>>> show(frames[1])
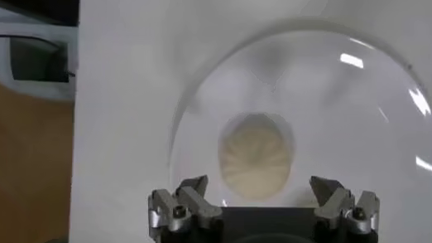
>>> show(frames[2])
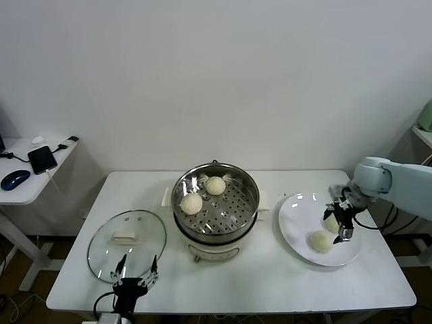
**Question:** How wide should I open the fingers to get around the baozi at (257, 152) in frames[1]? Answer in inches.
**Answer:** Somewhere near 3.5 in.

